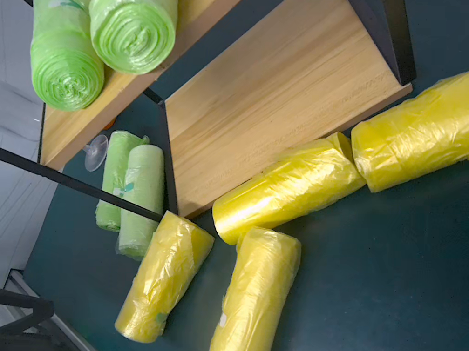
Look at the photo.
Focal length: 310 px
Q: Looking at the gripper camera image, is the labelled yellow roll @ 180,245 narrower than 0.1 m? Format: JSON
A: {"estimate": true}
Q: To get the labelled yellow roll @ 180,245 onto the green roll @ 134,12, is the required image direction down or up? Format: JSON
A: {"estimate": "up"}
Q: Along the camera's depth axis, is the labelled yellow roll @ 180,245 farther or closer than the green roll @ 134,12? Format: JSON
A: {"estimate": "farther"}
Q: Which way sideways should the green roll @ 134,12 move so that it sits halfway across the photo horizontally? Format: JSON
A: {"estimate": "right"}
